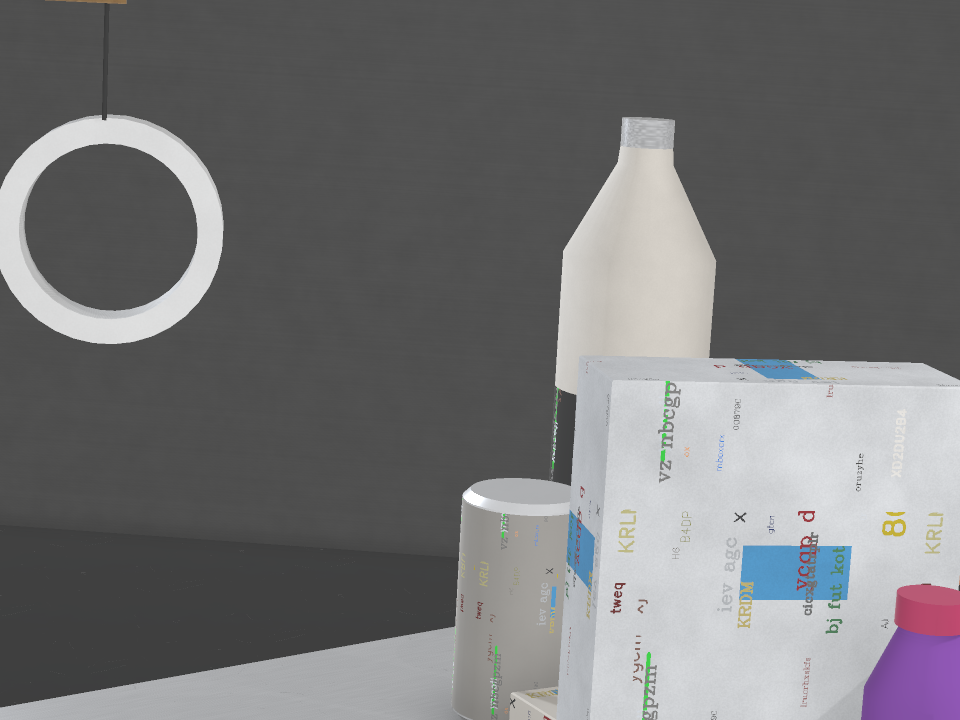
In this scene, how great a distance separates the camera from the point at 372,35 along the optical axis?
4000mm

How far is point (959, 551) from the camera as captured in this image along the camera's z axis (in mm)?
913

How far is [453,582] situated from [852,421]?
10.237ft

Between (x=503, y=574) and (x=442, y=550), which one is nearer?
(x=503, y=574)

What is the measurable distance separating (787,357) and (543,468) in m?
0.53

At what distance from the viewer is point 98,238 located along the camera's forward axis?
13.466 ft

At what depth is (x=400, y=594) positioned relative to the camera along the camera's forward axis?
3.88 meters

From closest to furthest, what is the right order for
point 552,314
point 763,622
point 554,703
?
1. point 763,622
2. point 554,703
3. point 552,314

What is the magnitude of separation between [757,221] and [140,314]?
10.451 ft

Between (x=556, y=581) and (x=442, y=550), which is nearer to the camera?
(x=556, y=581)

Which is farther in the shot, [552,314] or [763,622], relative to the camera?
[552,314]

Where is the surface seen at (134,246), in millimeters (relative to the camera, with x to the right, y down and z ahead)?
(-681, -224, 4102)

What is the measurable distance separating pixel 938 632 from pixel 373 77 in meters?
3.26

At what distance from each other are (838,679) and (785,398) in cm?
13.0

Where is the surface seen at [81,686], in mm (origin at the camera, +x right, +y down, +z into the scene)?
(-628, 515, 3281)

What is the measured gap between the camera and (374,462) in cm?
413.9

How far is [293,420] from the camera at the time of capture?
4.14 meters

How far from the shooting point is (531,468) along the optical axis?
13.512 ft

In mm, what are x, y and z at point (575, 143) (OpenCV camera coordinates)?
(184, -417, 4006)

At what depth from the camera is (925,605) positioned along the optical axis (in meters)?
0.85

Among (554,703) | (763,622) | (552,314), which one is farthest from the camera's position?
(552,314)

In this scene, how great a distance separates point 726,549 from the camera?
2.930 ft

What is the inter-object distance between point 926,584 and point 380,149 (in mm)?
3187
